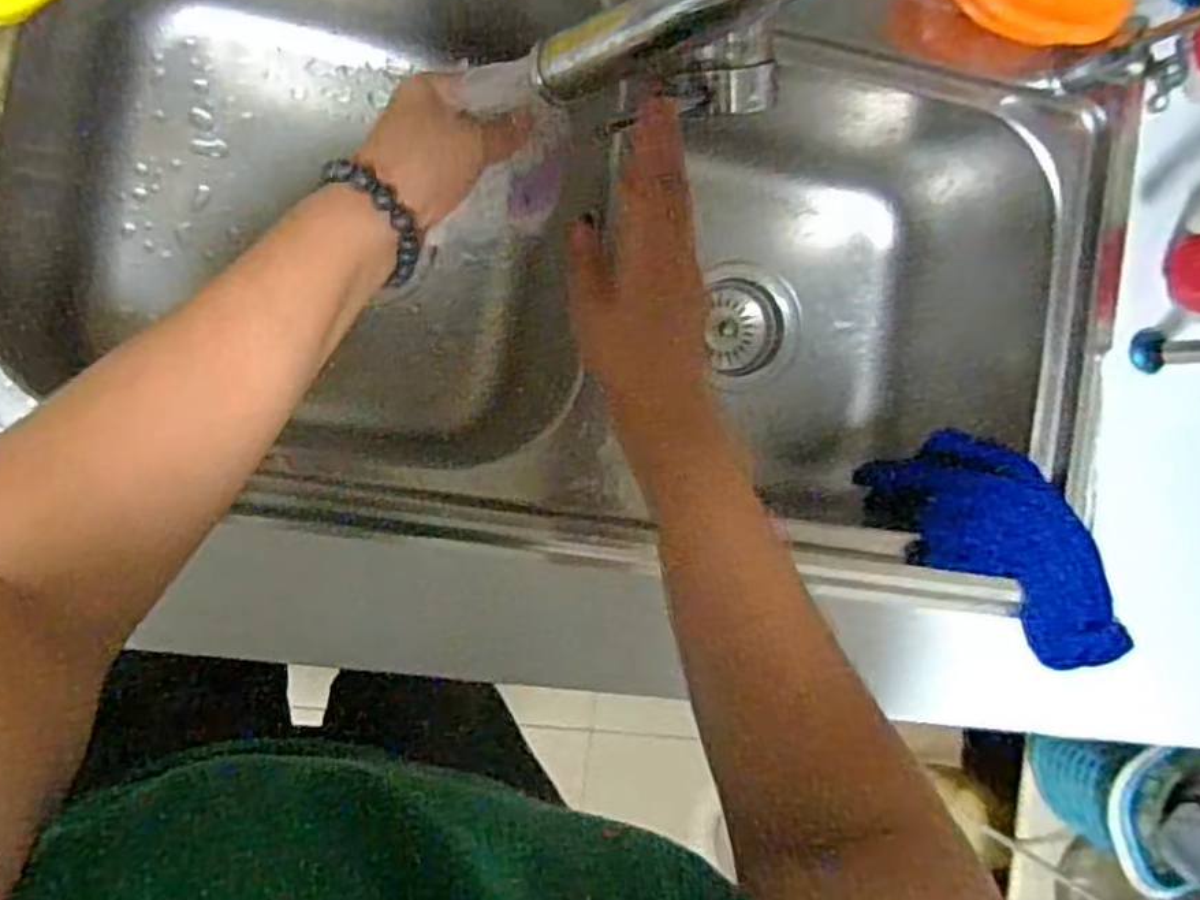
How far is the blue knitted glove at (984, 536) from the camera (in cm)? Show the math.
Endpoints: (876, 460), (1127, 653)
Physical span ≈ 23.5 cm
Span in the image = √((1127 − 876)² + (653 − 460)²) = 317 px
Focal length ≈ 860 px
Depth = focal length × physical span / span in the image = 860 × 23.5 / 317 = 63.8 cm
